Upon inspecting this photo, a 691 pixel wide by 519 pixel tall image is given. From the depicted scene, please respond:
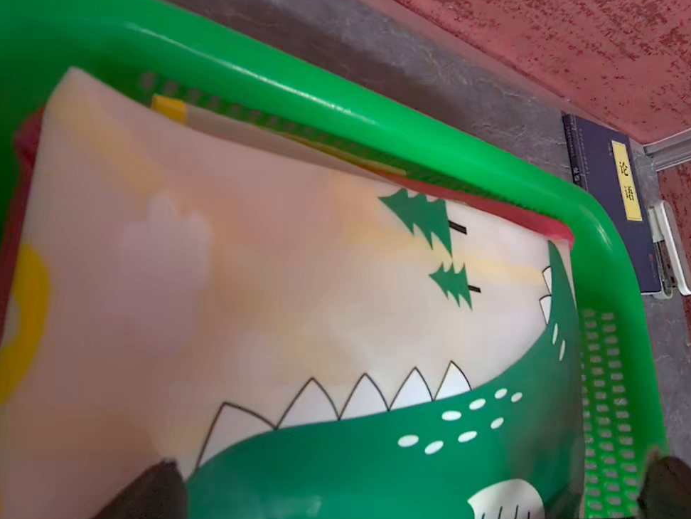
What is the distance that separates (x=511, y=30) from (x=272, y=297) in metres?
0.40

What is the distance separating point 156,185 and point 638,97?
0.61m

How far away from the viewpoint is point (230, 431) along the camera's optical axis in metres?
0.13

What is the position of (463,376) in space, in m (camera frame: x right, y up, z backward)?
(0.046, -0.041, -0.182)

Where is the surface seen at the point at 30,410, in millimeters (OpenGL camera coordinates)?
(-65, -29, -115)

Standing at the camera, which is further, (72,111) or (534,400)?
(534,400)

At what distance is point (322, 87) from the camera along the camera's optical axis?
0.18 meters

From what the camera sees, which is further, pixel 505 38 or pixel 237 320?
pixel 505 38

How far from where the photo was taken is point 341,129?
196mm

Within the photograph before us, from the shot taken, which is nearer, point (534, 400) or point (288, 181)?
point (288, 181)

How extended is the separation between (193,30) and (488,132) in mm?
302

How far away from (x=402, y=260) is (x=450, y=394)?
0.05 metres

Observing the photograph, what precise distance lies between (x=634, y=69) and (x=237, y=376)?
54.9cm

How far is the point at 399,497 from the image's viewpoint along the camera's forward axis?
162mm

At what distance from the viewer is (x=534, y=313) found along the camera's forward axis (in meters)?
0.21

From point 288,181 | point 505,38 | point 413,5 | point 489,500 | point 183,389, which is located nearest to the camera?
point 183,389

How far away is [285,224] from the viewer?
150mm

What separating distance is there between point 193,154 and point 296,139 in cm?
6.1

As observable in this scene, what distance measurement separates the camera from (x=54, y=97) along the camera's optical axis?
130 millimetres

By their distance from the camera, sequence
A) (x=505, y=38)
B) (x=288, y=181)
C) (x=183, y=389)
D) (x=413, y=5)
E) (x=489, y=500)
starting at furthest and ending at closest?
(x=505, y=38) > (x=413, y=5) > (x=489, y=500) > (x=288, y=181) > (x=183, y=389)

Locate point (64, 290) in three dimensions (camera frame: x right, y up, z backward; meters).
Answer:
(-0.062, -0.006, -0.120)

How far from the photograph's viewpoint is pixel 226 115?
17.7 centimetres

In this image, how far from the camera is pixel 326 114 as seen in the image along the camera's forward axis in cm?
18.9
